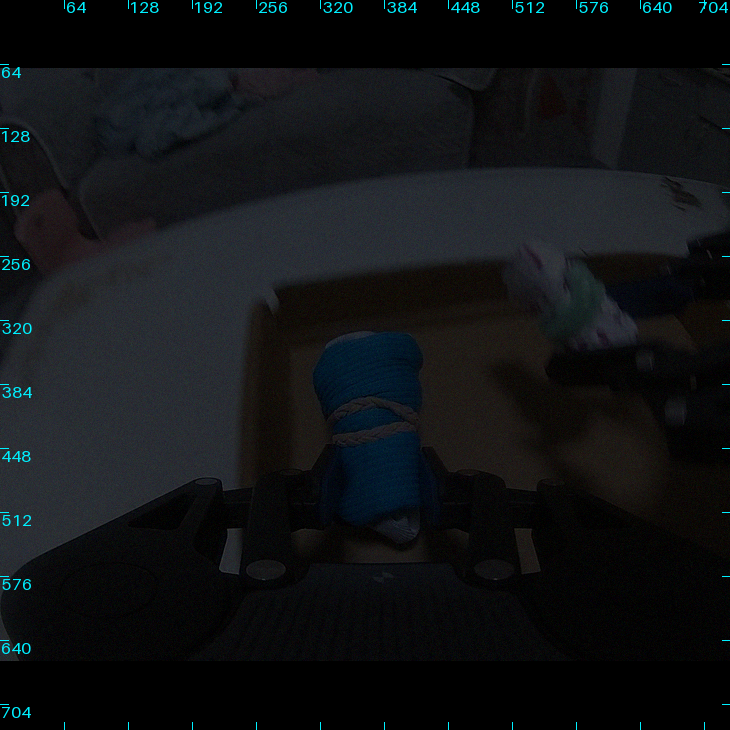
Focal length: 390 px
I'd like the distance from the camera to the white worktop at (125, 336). 272 mm.
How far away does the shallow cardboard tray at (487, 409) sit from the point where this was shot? 201 mm.
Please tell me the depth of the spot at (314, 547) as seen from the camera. 164 mm.
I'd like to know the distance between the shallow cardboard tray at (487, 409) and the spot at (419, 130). 987 mm.
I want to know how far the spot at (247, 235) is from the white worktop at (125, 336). 145 mm.
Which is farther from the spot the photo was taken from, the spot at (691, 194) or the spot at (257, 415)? The spot at (691, 194).
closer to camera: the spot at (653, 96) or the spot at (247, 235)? The spot at (247, 235).
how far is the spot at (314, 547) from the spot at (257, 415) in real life 67 mm.
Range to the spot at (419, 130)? 921 mm.
